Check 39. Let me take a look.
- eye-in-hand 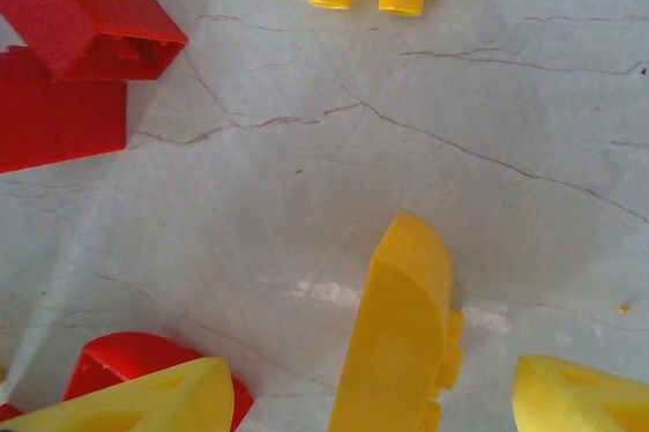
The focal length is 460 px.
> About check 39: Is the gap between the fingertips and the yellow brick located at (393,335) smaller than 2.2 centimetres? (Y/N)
Y
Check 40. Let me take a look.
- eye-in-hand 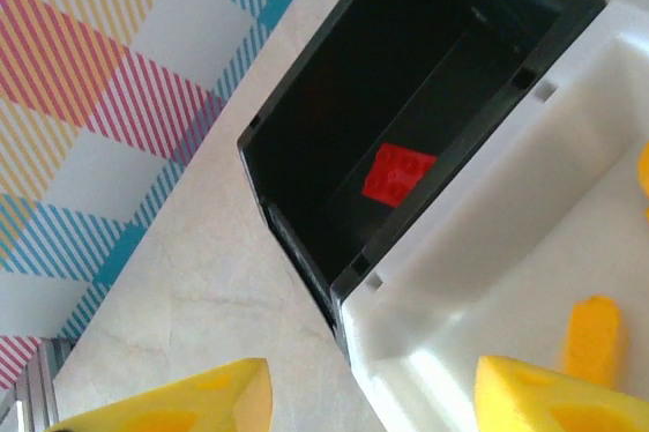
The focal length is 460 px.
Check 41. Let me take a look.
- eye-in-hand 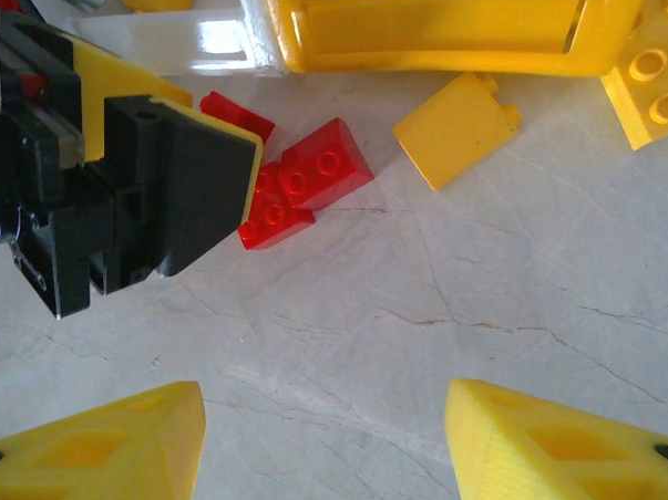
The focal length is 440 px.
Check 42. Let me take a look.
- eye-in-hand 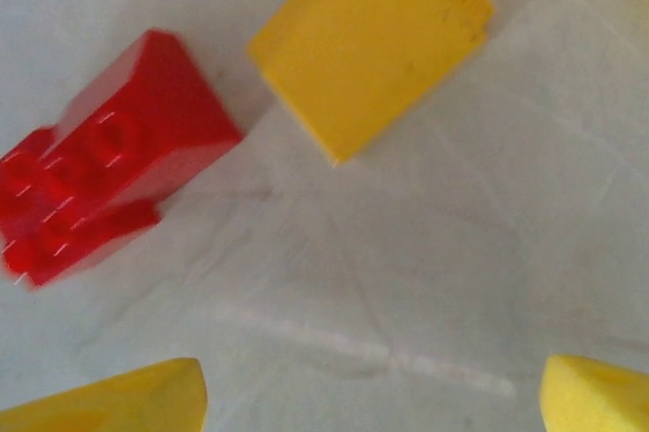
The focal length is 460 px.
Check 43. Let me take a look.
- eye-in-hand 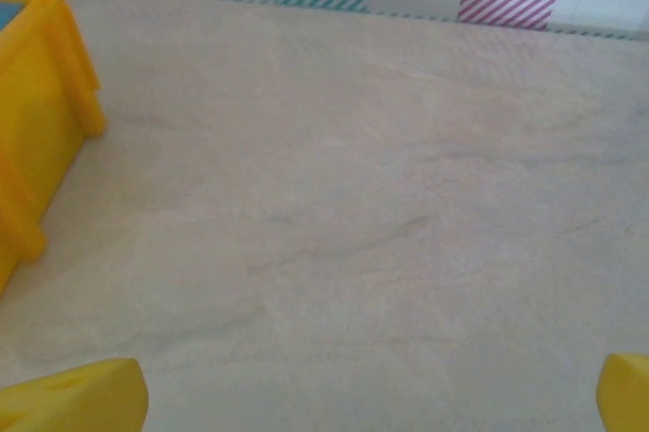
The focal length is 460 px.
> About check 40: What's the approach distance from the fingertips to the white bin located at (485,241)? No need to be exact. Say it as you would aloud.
nine centimetres
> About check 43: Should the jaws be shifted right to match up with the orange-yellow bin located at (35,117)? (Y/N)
N
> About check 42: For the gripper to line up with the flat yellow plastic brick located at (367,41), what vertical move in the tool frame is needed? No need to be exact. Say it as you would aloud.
up by six centimetres
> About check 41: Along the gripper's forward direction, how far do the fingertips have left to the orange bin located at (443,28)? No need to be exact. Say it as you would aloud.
ten centimetres
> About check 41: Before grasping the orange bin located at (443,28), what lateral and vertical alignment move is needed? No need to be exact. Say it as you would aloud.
right by four centimetres, up by seven centimetres
